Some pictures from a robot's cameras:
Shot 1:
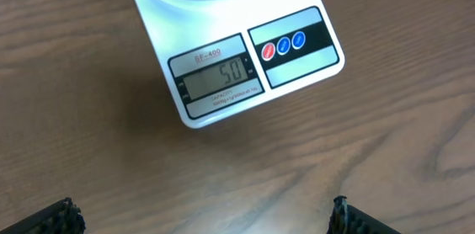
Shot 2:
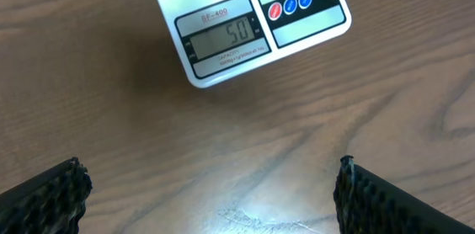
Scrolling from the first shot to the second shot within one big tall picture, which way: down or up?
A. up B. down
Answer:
B. down
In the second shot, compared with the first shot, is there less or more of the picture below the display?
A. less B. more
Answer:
B. more
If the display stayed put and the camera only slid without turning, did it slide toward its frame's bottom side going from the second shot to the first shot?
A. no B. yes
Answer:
A. no
